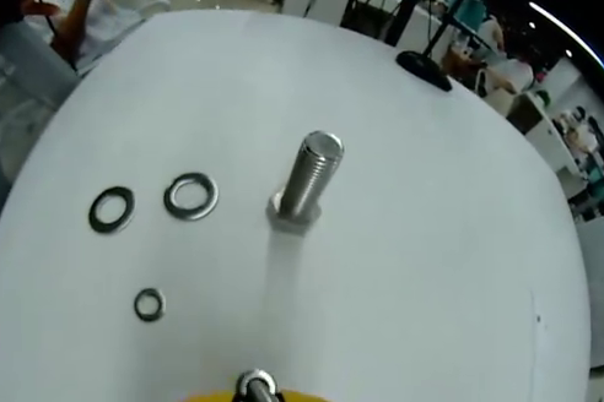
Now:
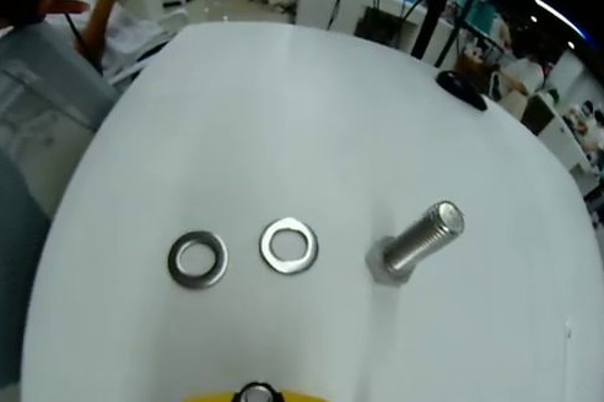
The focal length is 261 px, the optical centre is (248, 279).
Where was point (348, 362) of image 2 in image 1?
[240, 307]
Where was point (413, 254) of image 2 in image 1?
[306, 193]
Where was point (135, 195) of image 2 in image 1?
[76, 162]
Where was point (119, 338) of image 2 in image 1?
[46, 280]
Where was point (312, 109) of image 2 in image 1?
[245, 82]
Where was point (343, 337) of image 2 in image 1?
[236, 282]
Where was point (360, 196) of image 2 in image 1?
[274, 154]
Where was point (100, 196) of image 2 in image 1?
[49, 165]
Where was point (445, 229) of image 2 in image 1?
[321, 158]
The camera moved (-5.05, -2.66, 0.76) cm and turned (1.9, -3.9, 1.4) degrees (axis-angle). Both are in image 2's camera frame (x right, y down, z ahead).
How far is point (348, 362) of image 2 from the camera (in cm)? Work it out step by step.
In image 1: (240, 307)
Lens distortion: too large to triangulate
Depth by eye ≈ 13.4 cm
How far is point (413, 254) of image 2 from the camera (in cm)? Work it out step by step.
In image 1: (306, 193)
Lens distortion: too large to triangulate
Depth by eye ≈ 11.6 cm
